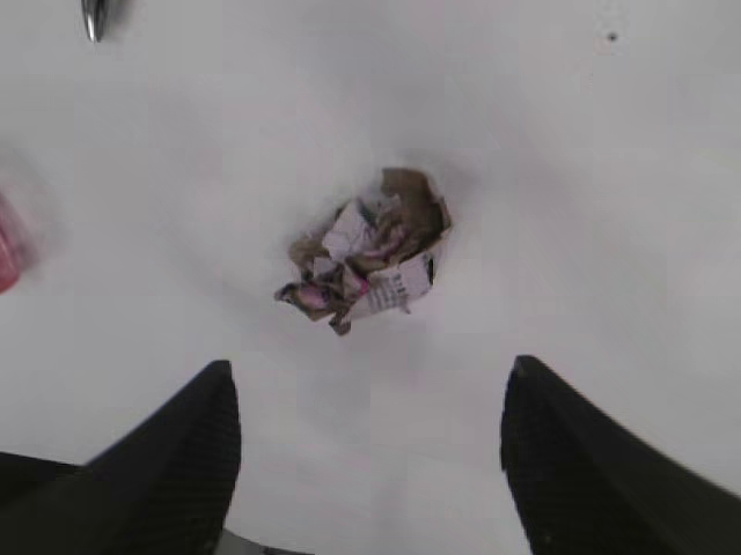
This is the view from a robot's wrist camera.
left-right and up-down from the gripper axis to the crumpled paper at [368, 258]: right by 0.1 centimeters, up by 0.8 centimeters
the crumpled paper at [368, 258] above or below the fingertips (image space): above
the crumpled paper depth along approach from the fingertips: 4.2 centimeters
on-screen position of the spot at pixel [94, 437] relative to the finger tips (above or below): below
